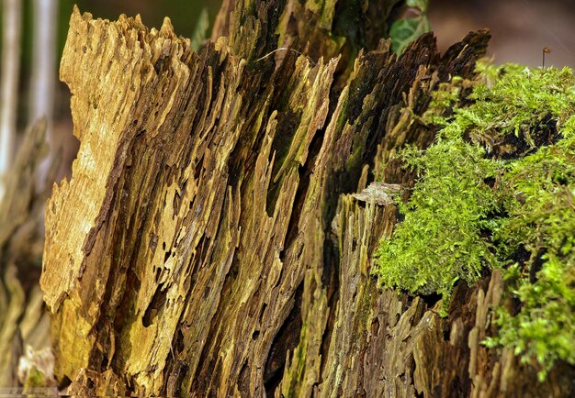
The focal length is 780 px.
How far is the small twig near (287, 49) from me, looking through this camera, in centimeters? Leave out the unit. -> 42.0
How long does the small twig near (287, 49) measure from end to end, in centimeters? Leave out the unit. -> 3.0
